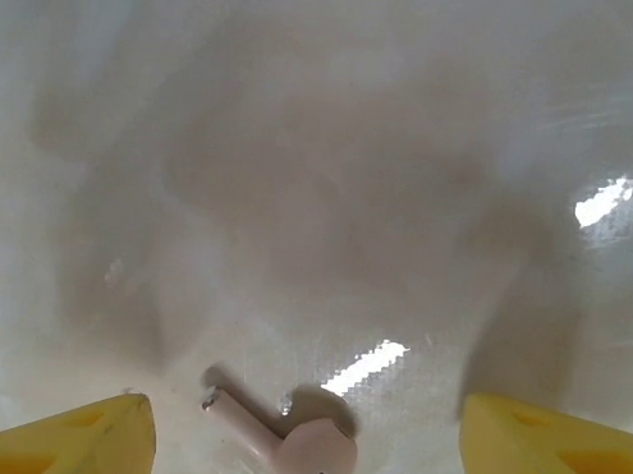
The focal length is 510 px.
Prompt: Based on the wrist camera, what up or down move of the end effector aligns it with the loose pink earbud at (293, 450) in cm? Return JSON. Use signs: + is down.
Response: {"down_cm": 1.4}

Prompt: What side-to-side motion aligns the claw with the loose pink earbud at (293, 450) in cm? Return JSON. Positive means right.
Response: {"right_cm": -0.3}

